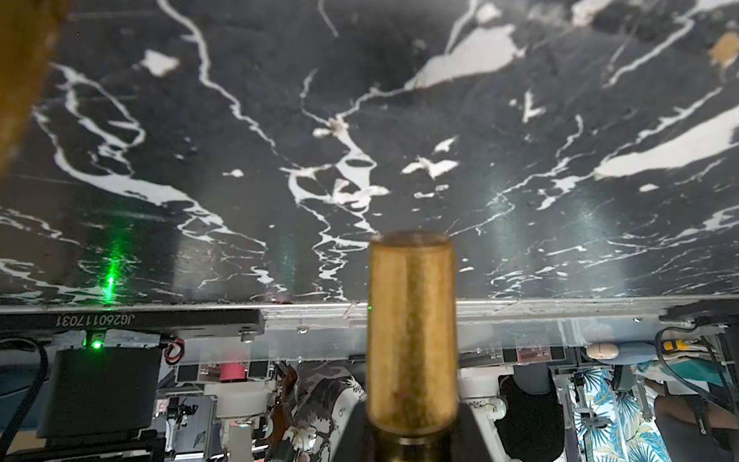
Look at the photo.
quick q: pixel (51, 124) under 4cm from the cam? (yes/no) no
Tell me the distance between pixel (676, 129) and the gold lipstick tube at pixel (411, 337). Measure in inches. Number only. 3.3
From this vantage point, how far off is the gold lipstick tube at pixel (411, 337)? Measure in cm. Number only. 7.7
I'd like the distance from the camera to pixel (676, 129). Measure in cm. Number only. 9.4
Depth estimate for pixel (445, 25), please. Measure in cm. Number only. 6.6
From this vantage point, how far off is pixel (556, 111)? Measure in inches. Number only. 3.5
